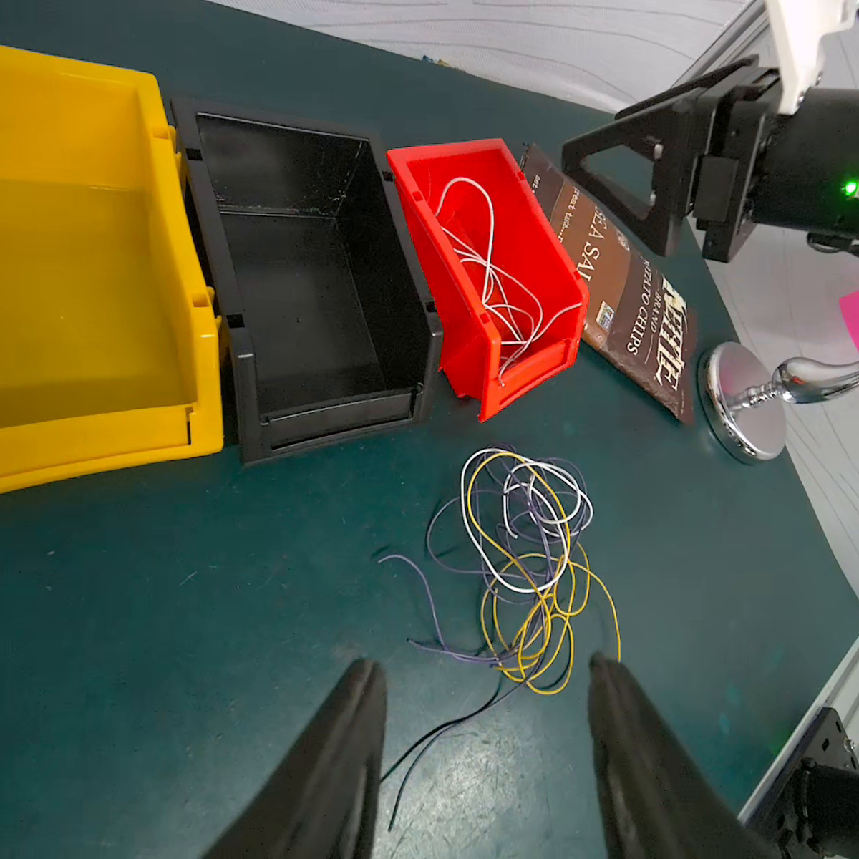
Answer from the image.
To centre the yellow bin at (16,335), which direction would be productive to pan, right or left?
Left.
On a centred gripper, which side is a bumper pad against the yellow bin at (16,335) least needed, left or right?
Right.
